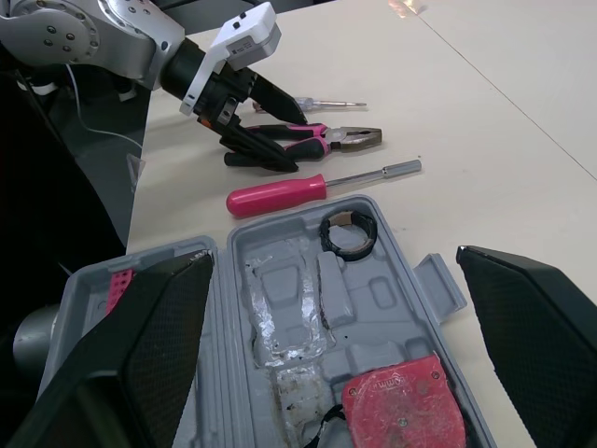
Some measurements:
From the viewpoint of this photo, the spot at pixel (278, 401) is 215 mm away.
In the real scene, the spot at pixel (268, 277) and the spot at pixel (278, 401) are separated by 90 mm, point to point.
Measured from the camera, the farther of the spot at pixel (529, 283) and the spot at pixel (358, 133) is the spot at pixel (358, 133).
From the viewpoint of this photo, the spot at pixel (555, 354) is 65 mm away.
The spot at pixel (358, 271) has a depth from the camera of 268 mm.
